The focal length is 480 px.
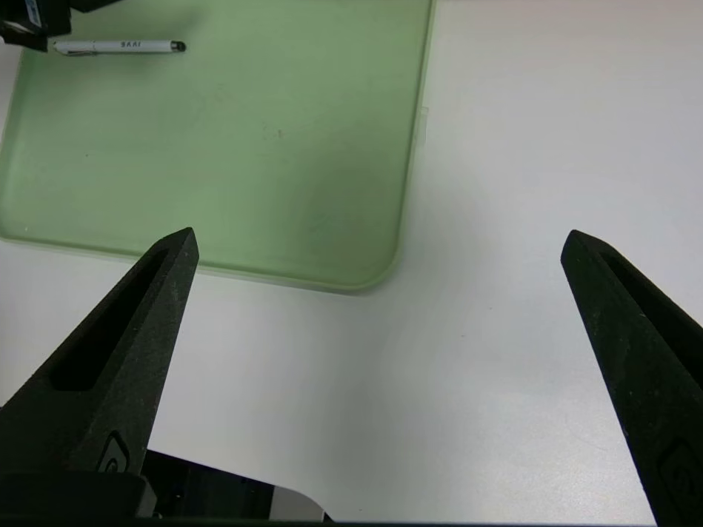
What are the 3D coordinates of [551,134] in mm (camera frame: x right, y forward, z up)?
(134, 326, 87)

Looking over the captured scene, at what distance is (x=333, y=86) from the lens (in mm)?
369

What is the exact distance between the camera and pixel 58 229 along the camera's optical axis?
415 millimetres

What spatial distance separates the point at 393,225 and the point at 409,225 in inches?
0.43

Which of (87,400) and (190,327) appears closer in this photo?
(87,400)

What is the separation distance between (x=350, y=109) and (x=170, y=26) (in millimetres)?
190

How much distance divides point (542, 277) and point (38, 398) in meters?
0.298

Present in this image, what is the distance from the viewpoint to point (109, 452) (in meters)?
0.070

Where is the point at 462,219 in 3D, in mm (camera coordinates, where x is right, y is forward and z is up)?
(76, 332, 30)

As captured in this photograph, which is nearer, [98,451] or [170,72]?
[98,451]

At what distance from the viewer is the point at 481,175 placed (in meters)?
0.333

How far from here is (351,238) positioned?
13.71 inches

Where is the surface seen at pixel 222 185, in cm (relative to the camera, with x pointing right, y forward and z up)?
(-10.3, 38.0, 6.2)

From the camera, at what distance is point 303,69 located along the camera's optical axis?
37.8 centimetres

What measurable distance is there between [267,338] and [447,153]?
0.186 m

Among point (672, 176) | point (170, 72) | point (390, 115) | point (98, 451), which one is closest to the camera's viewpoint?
point (98, 451)

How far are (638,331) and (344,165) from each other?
0.290m

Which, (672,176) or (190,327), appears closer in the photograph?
(672,176)

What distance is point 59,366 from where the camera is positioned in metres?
0.076

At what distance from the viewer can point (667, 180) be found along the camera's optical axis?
0.305m

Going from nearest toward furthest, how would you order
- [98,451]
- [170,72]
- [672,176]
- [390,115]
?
[98,451]
[672,176]
[390,115]
[170,72]

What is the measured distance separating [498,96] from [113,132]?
1.053ft

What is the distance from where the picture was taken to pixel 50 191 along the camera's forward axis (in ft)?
1.388
